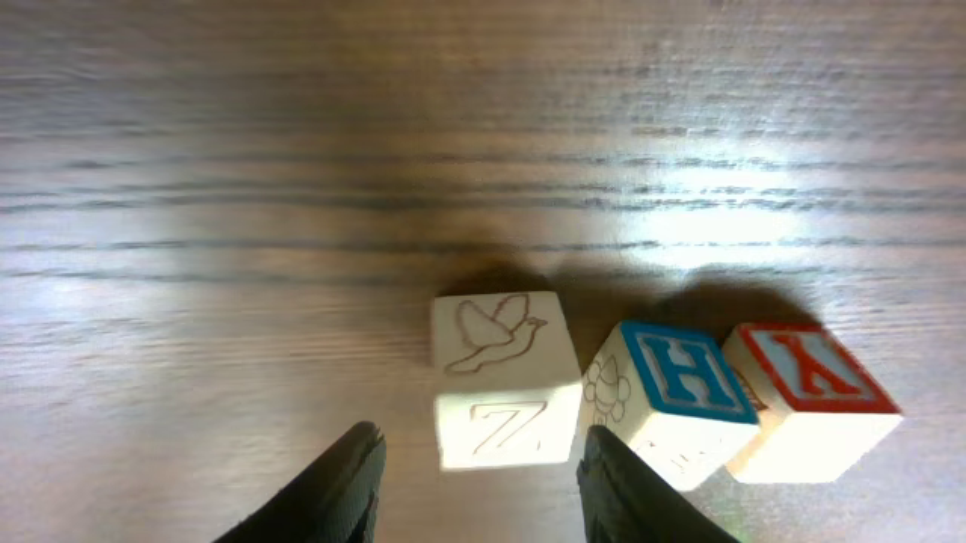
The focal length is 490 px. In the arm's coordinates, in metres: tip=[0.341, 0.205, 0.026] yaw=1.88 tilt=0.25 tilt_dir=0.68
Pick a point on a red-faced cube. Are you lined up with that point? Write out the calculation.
Red-faced cube: pixel (830, 414)
Spot straight below the gripper: (475, 425)
Offset right in the picture: about 0.081 m
Offset up in the picture: about -0.007 m, ignoring height (the point only appears above the landing spot because of the viewpoint)
Picture right, in the arm's axes = (cos(yaw), sin(yaw)) = (cos(1.88), sin(1.88)) = (-0.304, 0.953)
Picture up, in the arm's axes = (-sin(yaw), cos(yaw)) = (-0.953, -0.304)
Move = offset right * picture right + offset up * picture up = 0.081 * (-0.304, 0.953) + (-0.007) * (-0.953, -0.304) = (-0.018, 0.079) m
New position = tip + move = (0.341, 0.205) + (-0.018, 0.079) = (0.323, 0.284) m
Length of the move = sqrt((-0.018)^2 + 0.079^2) = 0.081 m
Lined up (within 0.02 m)? 0.081 >= 0.02, so no
